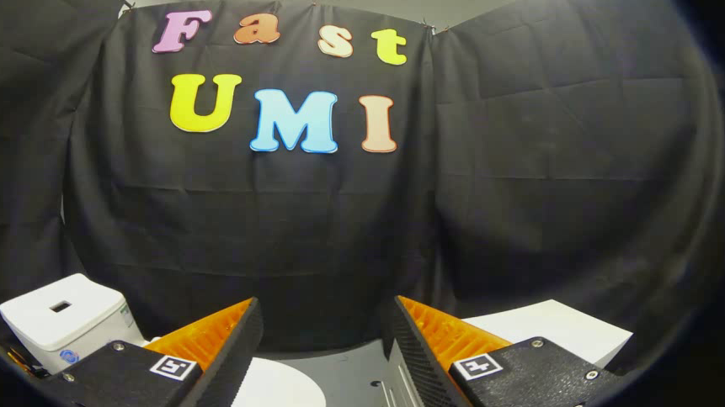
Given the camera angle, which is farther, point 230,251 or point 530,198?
point 230,251

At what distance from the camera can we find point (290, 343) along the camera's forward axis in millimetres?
1123

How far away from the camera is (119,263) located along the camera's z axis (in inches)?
32.39

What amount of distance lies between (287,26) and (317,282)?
1477 millimetres

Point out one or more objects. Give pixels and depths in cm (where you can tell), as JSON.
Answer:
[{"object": "grey floor", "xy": [343, 368], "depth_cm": 108.2}, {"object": "white tank", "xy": [61, 318]}]

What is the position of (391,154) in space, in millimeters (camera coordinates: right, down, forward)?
(141, -263, 1272)

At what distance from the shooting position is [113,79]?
2.521ft

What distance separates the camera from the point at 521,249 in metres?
0.842

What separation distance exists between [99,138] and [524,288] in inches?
73.29

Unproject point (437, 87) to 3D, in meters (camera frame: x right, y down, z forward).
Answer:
(0.415, -0.695, 1.316)

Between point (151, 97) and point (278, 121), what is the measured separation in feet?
2.072

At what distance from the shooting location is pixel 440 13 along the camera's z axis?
1.572 meters

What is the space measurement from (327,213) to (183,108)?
833 mm

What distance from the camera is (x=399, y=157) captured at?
1.287 metres

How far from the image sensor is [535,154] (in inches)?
32.82

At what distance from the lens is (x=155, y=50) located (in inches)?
34.48

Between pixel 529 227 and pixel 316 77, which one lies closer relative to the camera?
pixel 529 227

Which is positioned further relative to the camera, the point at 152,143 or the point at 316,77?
the point at 316,77
